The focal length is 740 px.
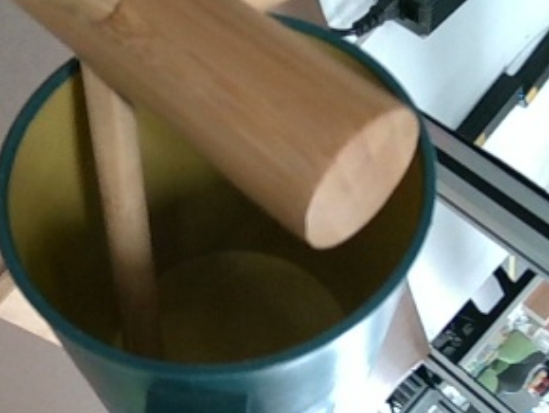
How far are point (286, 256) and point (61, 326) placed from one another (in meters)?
0.090

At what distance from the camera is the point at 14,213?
13.3cm

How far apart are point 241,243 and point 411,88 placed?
0.673 meters

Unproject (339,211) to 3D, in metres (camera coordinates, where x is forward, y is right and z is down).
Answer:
(0.110, 0.010, 0.001)

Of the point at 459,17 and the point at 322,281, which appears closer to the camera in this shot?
the point at 322,281

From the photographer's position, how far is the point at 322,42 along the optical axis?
0.489 feet

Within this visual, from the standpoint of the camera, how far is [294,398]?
131 mm

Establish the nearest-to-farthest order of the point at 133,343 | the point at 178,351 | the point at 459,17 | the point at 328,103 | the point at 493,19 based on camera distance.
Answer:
the point at 328,103
the point at 133,343
the point at 178,351
the point at 459,17
the point at 493,19

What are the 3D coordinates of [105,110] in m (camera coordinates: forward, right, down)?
(0.133, -0.031, -0.017)

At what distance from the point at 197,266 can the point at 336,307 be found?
0.039 meters

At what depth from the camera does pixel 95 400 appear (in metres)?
0.711

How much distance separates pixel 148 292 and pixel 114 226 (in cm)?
1.7

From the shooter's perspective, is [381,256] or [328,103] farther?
[381,256]

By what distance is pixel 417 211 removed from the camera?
0.135m

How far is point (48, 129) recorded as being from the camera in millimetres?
141

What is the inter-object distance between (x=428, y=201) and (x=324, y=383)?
0.037 metres

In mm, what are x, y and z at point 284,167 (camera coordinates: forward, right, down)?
(105, 1, -5)

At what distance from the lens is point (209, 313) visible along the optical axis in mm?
192

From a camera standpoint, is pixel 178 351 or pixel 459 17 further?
pixel 459 17

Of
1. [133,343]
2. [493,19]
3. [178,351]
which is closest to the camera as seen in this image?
[133,343]

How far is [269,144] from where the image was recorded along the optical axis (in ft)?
0.346

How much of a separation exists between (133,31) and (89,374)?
60 mm

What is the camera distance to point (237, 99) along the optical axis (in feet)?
0.353
